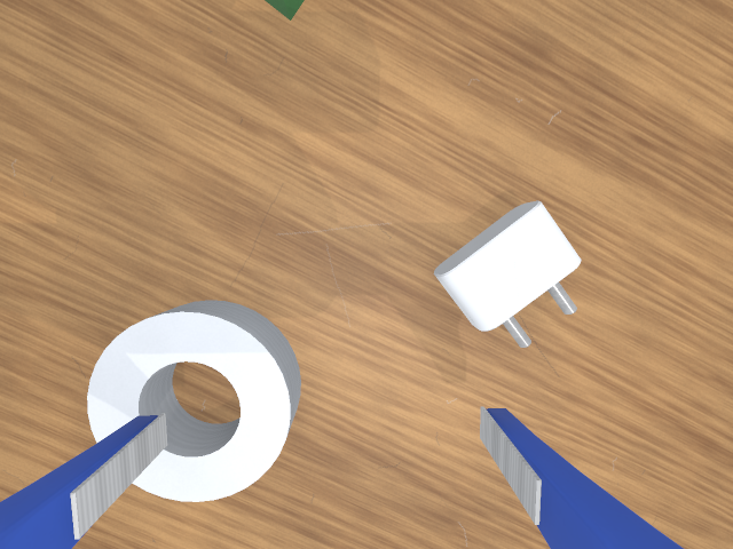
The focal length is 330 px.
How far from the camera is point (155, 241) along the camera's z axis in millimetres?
117

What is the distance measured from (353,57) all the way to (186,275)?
9.5 centimetres

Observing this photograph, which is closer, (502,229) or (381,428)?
(502,229)

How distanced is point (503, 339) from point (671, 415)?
7.5 cm

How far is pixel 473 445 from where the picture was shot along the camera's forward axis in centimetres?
12.8

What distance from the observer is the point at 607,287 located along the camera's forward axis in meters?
0.12

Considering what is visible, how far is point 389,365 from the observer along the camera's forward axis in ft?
0.41

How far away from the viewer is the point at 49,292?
0.12 metres

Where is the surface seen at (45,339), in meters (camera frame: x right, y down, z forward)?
(-0.117, 0.024, 0.120)

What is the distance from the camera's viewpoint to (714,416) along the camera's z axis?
0.13 m

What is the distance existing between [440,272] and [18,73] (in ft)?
0.51

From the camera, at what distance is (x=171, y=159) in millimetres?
114

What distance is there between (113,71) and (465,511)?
20.6 centimetres

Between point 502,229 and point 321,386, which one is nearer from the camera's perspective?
point 502,229

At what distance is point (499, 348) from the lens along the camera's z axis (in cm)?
12.4

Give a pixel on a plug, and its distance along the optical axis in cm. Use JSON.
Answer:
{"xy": [510, 269], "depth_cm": 10.2}

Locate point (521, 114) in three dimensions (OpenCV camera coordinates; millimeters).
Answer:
(54, -56, 114)
